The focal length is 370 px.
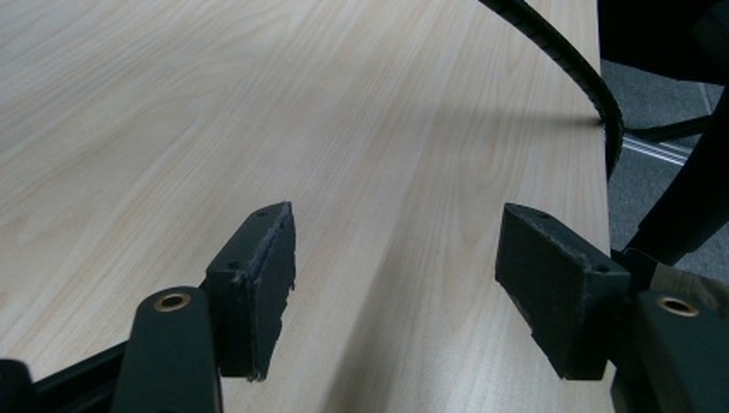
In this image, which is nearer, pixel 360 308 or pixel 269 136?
pixel 360 308

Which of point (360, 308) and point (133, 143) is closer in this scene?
point (360, 308)

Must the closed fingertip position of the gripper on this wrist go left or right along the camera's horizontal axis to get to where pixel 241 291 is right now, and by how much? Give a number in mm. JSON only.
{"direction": "left", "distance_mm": 32}

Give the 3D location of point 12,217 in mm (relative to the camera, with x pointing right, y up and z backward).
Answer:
(-156, -5, -164)

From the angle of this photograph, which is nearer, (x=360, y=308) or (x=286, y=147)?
(x=360, y=308)

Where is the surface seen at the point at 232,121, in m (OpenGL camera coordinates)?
(-0.075, 0.049, -0.213)

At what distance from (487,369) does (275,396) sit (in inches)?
3.28

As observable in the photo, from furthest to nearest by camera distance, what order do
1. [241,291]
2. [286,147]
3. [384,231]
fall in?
[286,147], [384,231], [241,291]

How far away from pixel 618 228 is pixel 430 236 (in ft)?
3.931

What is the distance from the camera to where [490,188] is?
0.205m

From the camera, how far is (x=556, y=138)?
235 millimetres

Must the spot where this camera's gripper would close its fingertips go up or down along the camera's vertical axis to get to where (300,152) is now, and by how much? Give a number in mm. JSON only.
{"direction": "up", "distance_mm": 37}

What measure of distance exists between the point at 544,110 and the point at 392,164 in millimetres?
120

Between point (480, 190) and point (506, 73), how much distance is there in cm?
11.8

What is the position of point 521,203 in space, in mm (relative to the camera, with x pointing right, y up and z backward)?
(85, 2, -201)

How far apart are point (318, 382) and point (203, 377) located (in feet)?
0.329

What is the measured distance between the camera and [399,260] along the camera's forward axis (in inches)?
6.82

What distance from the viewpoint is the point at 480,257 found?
17.9 centimetres

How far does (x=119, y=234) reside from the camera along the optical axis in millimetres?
165

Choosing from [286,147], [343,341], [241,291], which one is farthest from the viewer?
[286,147]

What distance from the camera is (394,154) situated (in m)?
0.212

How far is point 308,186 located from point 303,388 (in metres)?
0.095

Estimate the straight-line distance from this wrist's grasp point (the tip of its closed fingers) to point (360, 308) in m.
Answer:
0.059

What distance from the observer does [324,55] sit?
0.849ft

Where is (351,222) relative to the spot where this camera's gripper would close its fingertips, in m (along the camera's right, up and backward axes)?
(-0.016, 0.000, -0.069)

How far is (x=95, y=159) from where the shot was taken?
0.187 metres

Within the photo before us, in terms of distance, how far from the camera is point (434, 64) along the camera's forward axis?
268 millimetres
